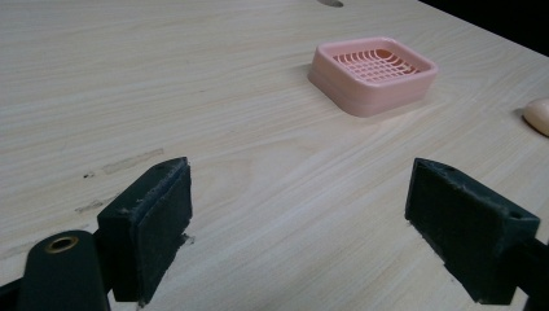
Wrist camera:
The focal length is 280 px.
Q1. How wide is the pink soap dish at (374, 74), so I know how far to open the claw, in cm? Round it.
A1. 13 cm, roughly.

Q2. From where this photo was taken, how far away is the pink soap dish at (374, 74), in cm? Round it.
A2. Roughly 30 cm.

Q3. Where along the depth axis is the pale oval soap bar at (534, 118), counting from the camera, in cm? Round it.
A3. The pale oval soap bar at (534, 118) sits about 30 cm away.

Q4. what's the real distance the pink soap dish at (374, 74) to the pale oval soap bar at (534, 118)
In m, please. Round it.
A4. About 0.18 m, straight-line.

